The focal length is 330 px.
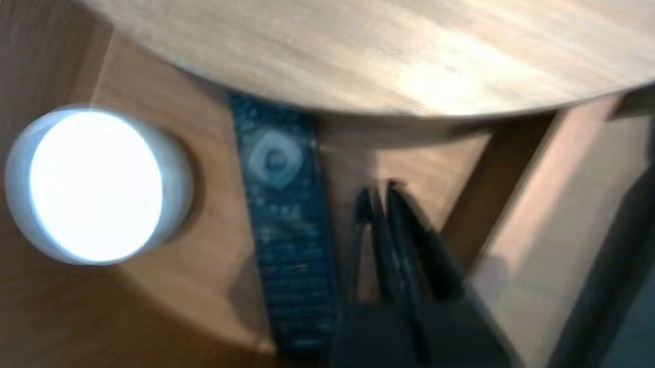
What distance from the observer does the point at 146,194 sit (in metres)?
0.17

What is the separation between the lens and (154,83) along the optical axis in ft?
0.68

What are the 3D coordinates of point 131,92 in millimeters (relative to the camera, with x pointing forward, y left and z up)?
(210, 124, 58)

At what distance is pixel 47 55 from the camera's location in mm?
180

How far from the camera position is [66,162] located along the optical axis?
0.17m

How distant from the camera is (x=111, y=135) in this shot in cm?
16.4

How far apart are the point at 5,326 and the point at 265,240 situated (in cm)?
13.5

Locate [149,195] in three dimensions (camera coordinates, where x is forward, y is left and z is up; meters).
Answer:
(0.166, 0.089, -0.006)

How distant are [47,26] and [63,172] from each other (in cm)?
7.9

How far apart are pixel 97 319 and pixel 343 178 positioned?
17.1cm

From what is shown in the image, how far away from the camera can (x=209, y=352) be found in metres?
0.20

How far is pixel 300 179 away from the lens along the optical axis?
18.4 cm

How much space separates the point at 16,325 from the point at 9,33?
14.6cm

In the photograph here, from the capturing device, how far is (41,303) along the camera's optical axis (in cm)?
18.5

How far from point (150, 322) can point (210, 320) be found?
1.45 inches

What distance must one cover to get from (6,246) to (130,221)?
8.4 cm

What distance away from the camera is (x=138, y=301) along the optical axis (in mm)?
218

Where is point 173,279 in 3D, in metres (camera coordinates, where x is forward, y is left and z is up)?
(0.218, 0.101, -0.063)
